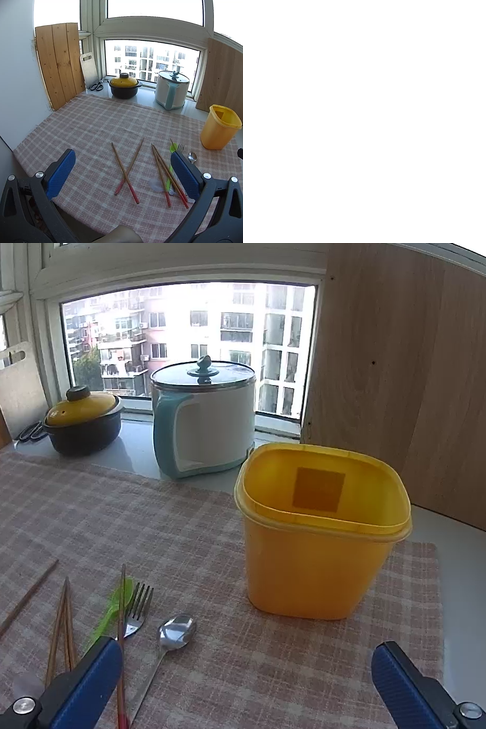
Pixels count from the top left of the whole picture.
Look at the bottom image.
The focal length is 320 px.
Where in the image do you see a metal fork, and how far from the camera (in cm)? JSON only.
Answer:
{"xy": [135, 611], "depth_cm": 30.5}

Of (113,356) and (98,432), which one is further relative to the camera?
(113,356)

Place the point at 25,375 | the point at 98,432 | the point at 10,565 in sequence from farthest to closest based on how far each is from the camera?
1. the point at 25,375
2. the point at 98,432
3. the point at 10,565

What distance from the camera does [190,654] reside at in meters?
0.27

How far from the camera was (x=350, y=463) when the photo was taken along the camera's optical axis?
31.2 centimetres

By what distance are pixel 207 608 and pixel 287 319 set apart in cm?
52.2

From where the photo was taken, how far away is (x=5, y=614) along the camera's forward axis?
0.933ft

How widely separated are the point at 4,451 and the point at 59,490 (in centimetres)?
31.3

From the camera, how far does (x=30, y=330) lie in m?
0.64

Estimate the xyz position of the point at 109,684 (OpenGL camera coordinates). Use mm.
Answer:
(-46, -65, -87)

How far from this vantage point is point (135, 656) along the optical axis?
0.867 feet

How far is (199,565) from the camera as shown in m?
0.36

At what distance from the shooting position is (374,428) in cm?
47.3

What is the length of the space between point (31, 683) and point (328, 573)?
12.12 inches

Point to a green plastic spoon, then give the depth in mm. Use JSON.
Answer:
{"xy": [109, 614], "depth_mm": 294}

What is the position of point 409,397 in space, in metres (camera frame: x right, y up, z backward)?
(0.248, 0.145, -0.432)

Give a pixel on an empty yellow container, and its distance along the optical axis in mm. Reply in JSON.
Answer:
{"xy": [321, 535], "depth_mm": 225}

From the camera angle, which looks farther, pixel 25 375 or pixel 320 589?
pixel 25 375

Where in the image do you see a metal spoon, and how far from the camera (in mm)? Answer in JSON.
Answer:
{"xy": [172, 637], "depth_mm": 281}

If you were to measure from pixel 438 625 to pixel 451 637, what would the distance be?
23 millimetres

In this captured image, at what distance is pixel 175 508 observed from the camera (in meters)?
0.45
